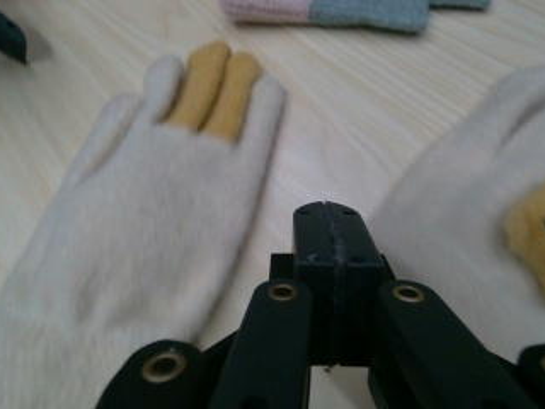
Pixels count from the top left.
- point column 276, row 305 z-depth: 2.7 in
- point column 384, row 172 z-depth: 6.5 in
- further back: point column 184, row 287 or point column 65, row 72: point column 65, row 72
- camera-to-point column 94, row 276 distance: 5.1 in
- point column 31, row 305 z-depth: 5.2 in
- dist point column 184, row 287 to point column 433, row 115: 5.5 in
